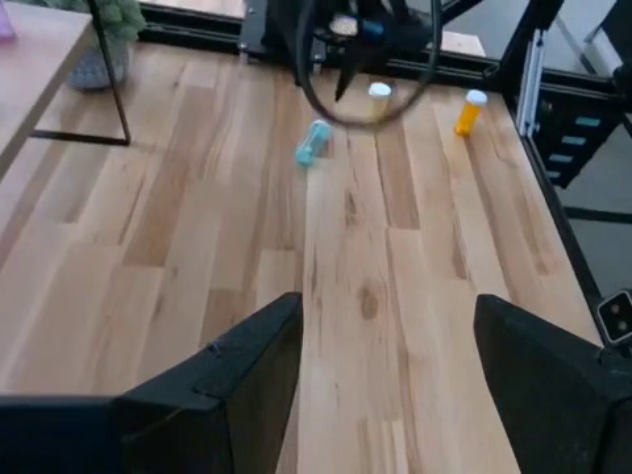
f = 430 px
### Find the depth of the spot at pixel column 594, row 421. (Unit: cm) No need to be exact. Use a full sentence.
In this image, the depth of the spot at pixel column 594, row 421 is roughly 6 cm.

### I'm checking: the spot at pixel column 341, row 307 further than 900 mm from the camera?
No.

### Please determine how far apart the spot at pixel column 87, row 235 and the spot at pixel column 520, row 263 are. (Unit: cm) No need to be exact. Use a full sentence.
The distance separating the spot at pixel column 87, row 235 and the spot at pixel column 520, row 263 is roughly 45 cm.

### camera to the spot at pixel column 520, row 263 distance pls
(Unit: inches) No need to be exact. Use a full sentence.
The camera is separated from the spot at pixel column 520, row 263 by 18 in.

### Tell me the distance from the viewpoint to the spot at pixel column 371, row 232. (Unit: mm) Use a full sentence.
Seen from the camera, the spot at pixel column 371, row 232 lies at a depth of 469 mm.

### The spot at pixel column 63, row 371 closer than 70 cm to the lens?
Yes.

